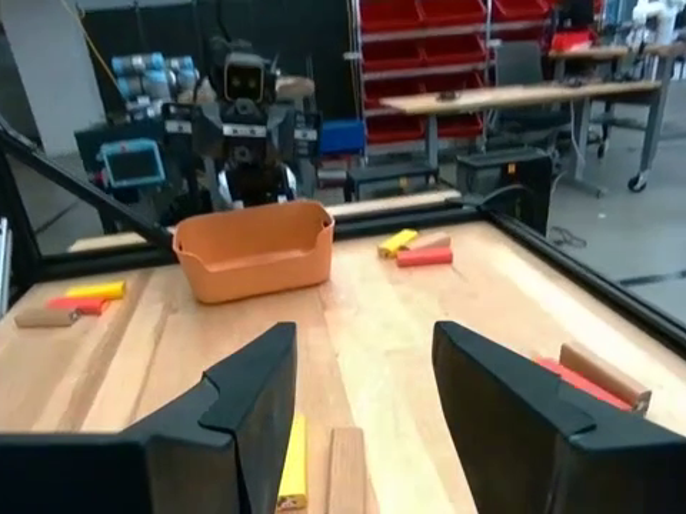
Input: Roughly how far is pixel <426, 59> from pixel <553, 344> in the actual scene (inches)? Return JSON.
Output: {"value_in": 143.1}
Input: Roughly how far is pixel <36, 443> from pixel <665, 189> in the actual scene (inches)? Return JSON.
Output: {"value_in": 158.5}
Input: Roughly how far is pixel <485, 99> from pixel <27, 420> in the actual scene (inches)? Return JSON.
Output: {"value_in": 125.5}
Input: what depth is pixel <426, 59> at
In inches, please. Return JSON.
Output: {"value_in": 144.1}
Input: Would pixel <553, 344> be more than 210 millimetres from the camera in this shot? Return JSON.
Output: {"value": true}
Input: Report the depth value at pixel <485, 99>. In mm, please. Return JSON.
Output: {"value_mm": 3093}
